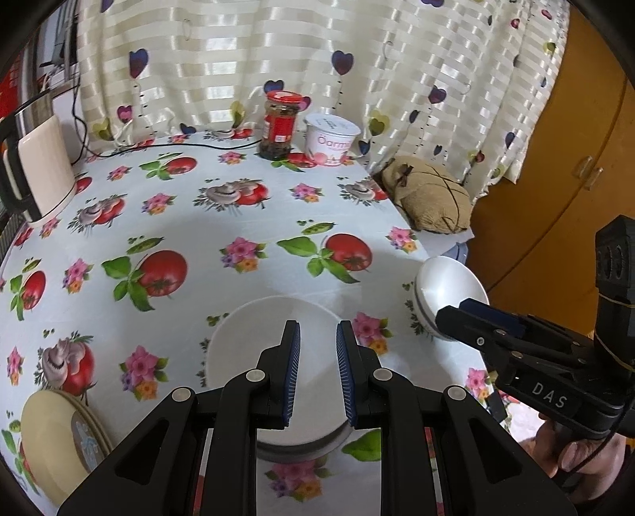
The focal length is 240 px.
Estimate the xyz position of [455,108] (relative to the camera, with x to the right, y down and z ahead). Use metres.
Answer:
(0.452, -0.514, 0.572)

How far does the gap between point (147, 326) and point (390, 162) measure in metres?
0.730

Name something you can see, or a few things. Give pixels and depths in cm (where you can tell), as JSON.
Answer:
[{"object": "flowered tablecloth", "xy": [199, 222], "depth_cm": 30.6}, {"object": "wide white bowl", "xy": [254, 349]}]

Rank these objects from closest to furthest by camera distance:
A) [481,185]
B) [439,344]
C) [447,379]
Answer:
[447,379] → [439,344] → [481,185]

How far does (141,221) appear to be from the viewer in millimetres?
284

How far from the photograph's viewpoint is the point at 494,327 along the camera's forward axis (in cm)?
11.5

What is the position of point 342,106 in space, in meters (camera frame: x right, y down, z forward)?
(0.066, -0.390, 0.501)

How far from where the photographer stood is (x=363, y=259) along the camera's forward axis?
1.081 feet

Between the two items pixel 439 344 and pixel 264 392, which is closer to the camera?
pixel 264 392

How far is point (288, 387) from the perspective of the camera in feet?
0.252

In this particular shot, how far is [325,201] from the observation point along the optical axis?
15.44 inches

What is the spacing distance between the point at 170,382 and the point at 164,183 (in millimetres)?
326

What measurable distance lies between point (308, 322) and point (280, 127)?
364 millimetres

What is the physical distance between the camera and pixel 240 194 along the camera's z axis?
0.360m

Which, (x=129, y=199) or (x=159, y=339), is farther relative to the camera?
(x=129, y=199)

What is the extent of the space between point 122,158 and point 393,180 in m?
0.706

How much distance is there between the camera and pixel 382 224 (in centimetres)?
39.1

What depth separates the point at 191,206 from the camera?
323 mm
